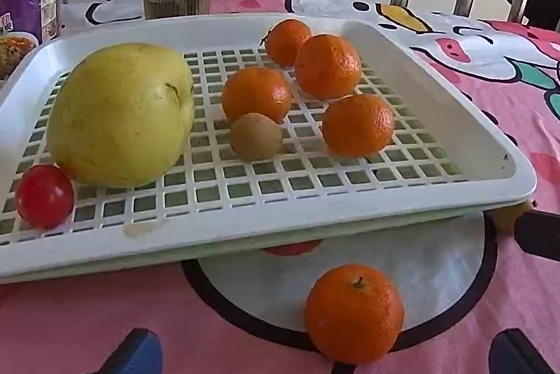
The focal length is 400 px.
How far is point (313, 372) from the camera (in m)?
0.14
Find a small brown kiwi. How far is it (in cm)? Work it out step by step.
Position in the image: (256, 137)
Edge pixels: (229, 137), (283, 137)
Size in pixels = 283 - 229 = 54 px
Actual size ~ 2.8 cm
Distance from the camera = focal length * actual size / size in pixels = 400 * 2.8 / 54 = 20.7 cm
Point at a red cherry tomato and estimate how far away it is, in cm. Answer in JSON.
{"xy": [44, 196], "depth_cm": 14.1}
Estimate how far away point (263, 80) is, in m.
0.21
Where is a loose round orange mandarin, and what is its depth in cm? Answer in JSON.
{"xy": [354, 314], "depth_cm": 13.3}
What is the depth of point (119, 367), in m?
0.08
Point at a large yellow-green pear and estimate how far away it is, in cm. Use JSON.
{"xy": [121, 114], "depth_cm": 13.8}
